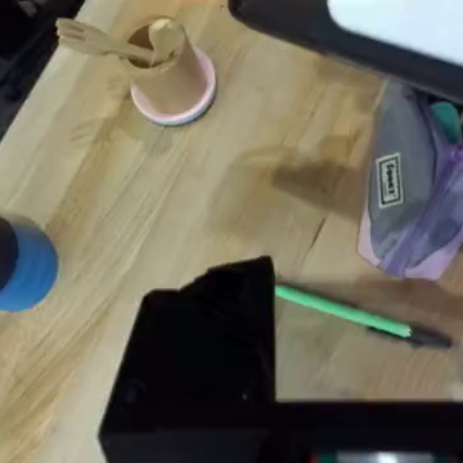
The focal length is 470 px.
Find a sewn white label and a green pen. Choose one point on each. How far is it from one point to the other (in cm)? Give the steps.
Sewn white label: pixel (387, 162), depth ≈ 35.1 cm
Green pen: pixel (419, 335), depth ≈ 36.4 cm
Gap in the image plane ≈ 13.5 cm
Depth gap = 36.4 − 35.1 = 1.3 cm
Total distance = √(gap in the image plane² + depth gap²) = √(13.5² + 1.3²) = 13.6 cm
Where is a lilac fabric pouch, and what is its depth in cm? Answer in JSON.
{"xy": [434, 175], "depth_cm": 31.1}
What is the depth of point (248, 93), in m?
0.44
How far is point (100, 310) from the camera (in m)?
0.40
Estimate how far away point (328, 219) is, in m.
0.40
